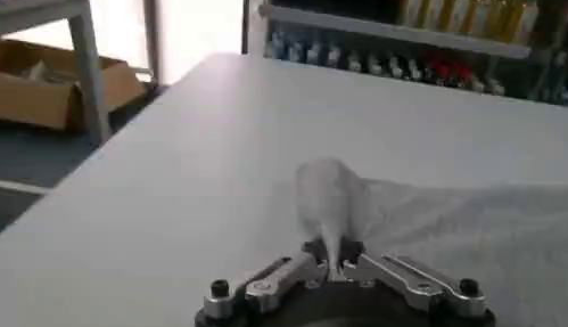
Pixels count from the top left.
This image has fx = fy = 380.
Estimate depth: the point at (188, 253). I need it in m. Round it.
approx. 0.23m
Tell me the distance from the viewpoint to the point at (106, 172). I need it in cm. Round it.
approx. 29cm
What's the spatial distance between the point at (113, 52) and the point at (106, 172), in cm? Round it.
approx. 209cm
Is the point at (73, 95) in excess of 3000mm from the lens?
no
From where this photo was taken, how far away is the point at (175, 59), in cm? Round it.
approx. 205cm
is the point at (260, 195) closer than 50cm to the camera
yes
